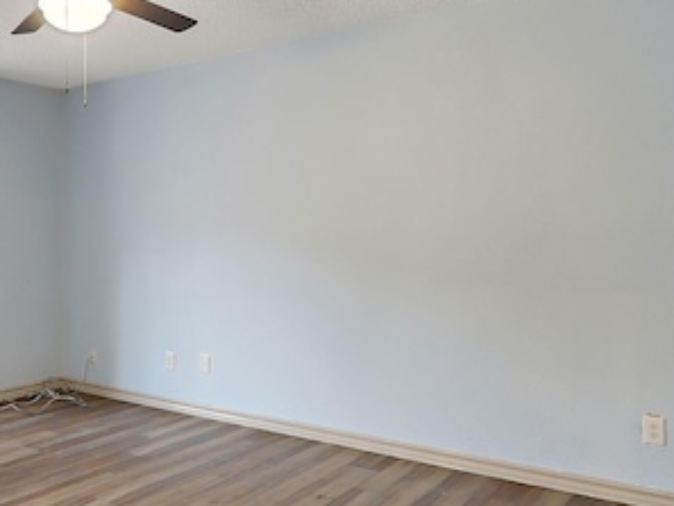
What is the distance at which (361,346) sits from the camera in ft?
13.5

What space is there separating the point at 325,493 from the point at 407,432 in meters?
0.73

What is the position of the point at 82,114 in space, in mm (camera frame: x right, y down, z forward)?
(-1984, -1085, 5080)

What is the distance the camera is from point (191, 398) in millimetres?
4702

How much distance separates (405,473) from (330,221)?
1.41 meters

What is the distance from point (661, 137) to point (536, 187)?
0.55m

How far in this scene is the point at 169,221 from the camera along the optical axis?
15.6ft

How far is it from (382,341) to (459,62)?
5.13 feet

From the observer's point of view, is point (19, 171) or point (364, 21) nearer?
point (364, 21)

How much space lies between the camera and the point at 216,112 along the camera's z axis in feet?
14.8

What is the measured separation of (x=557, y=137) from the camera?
3612mm

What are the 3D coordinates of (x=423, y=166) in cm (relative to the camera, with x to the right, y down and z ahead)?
(44, -48, 391)

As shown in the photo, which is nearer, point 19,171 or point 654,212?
point 654,212

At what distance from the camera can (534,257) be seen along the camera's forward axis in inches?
145

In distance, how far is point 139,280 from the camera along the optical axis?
487cm

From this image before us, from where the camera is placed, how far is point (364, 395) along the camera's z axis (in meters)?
4.11

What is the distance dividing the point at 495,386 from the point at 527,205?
92 cm

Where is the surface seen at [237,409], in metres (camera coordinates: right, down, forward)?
(-0.66, 1.01, 4.52)

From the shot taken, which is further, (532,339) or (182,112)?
(182,112)

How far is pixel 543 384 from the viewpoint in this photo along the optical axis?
3.69 metres

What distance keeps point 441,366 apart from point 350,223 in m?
0.91
